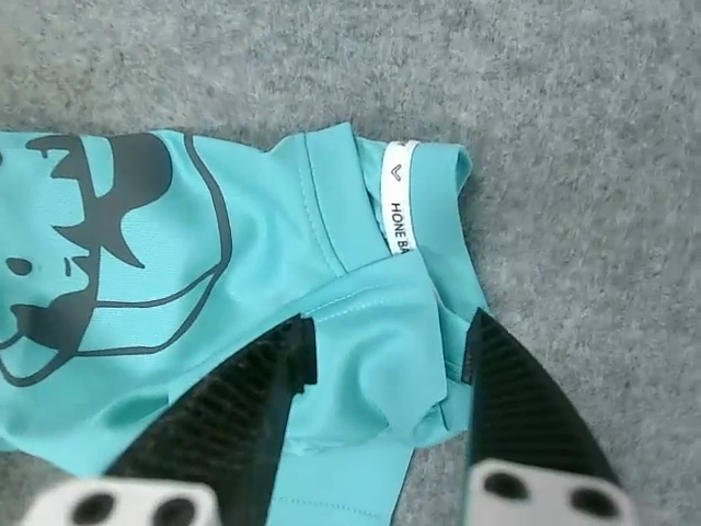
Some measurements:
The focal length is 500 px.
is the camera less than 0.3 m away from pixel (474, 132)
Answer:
yes
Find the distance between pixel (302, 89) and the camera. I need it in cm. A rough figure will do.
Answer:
20 cm
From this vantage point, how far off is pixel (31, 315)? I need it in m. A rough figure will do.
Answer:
0.20 m
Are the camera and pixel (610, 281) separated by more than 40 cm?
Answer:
no
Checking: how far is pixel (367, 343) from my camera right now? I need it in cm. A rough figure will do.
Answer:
19 cm
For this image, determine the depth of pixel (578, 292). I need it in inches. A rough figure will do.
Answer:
8 in
